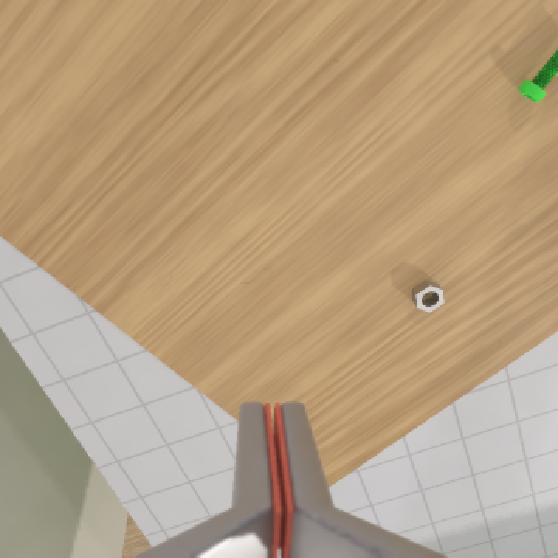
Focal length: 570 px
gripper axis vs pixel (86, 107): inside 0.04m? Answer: No.
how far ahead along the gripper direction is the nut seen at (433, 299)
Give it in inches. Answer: 8.2in.
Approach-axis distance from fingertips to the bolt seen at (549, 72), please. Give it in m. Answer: 0.207m.
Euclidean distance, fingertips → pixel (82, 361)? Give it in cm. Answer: 26.6cm.
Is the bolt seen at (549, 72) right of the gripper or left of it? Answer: Right.
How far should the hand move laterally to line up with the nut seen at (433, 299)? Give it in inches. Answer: Right 4.6in.
